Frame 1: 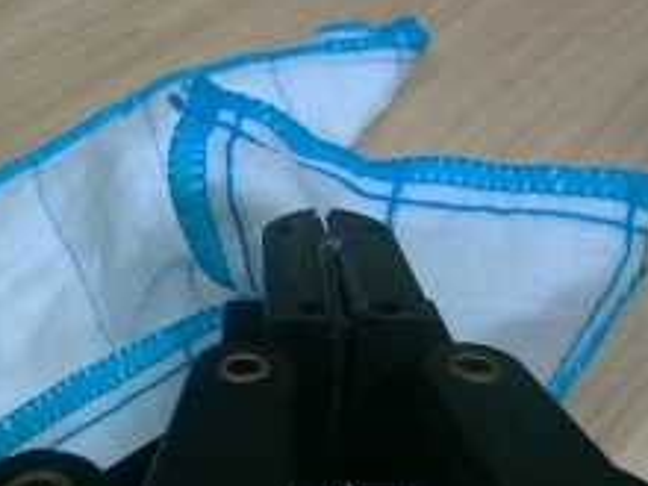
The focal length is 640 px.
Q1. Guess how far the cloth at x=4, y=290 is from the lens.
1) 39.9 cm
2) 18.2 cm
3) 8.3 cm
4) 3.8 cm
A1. 2

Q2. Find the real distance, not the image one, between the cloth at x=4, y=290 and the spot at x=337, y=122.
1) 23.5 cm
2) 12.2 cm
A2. 2

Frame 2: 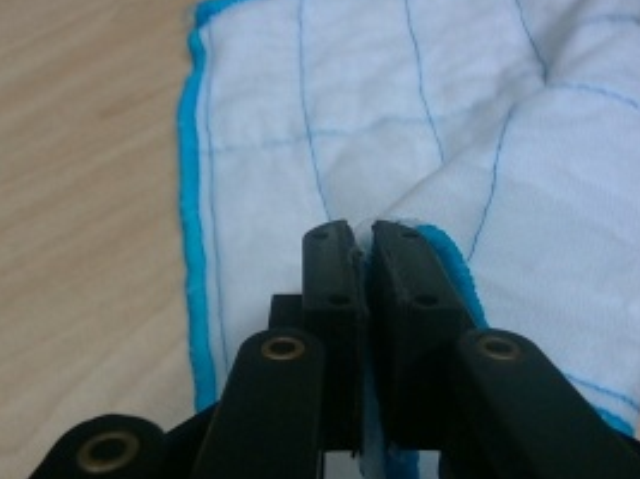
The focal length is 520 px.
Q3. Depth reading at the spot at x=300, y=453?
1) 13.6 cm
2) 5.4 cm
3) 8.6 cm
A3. 2

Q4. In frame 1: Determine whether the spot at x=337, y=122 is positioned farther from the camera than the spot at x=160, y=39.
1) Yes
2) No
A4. 2

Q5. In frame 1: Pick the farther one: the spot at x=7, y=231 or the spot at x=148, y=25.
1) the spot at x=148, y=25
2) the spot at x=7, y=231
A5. 1

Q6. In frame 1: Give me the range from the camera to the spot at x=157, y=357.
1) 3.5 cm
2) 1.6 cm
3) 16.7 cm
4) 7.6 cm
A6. 3

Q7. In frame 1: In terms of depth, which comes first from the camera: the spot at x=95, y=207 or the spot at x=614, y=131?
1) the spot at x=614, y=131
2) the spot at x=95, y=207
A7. 2

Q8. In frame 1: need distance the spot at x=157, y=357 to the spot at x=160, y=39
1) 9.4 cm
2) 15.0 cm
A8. 2

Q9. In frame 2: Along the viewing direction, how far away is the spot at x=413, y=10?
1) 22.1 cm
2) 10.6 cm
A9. 1

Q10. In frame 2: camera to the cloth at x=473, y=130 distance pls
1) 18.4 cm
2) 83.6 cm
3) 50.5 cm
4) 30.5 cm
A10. 1

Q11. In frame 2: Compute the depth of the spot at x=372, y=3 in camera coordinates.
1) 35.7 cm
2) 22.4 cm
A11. 2

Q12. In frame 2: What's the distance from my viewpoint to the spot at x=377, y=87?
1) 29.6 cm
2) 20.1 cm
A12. 2

